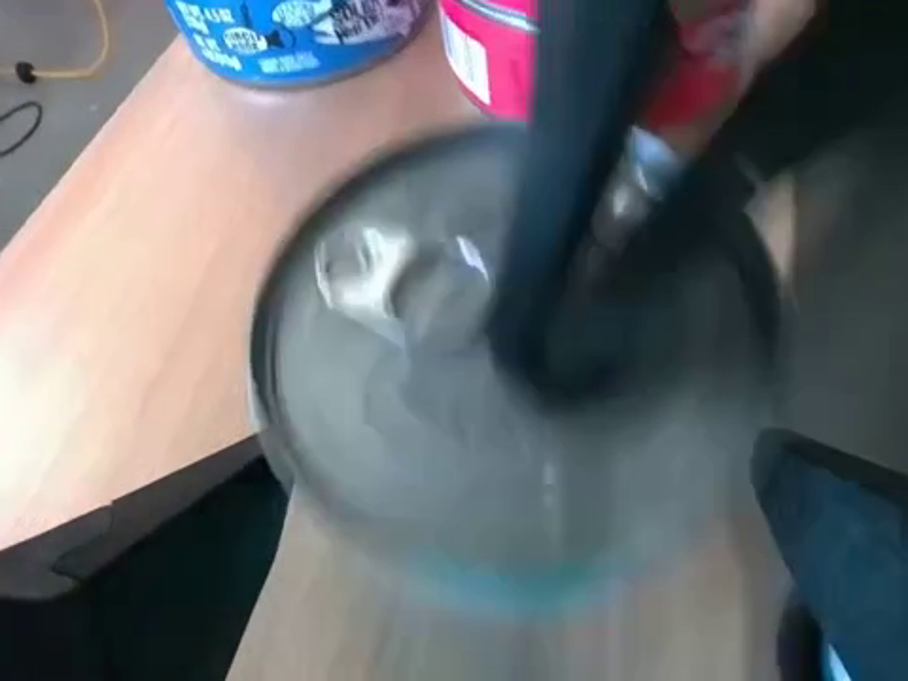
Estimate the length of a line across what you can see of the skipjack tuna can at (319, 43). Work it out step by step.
True size ≈ 6.5 cm
Edges: (188, 43), (405, 43)
Size in the image = 405 − 188 = 217 px
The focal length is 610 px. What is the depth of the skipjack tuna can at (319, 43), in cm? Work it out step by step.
Depth = focal length × true size ÷ size in the image = 610 × 6.5 ÷ 217 = 18.3 cm
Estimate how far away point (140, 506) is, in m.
0.074
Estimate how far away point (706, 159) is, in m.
0.068
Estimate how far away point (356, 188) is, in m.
0.106
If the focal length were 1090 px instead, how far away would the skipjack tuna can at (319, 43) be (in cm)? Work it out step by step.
Depth = focal length × true size ÷ size in the image = 1090 × 6.5 ÷ 217 = 32.6 cm
